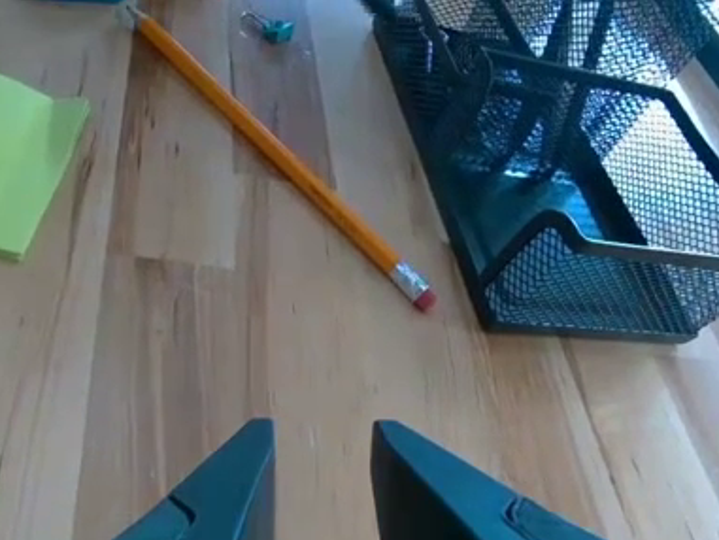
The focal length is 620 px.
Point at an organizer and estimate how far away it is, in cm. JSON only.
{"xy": [621, 252], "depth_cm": 19.5}
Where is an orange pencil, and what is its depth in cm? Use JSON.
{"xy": [340, 214], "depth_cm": 23.5}
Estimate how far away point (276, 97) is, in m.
0.273
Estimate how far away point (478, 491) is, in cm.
7.6
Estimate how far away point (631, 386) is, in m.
0.237
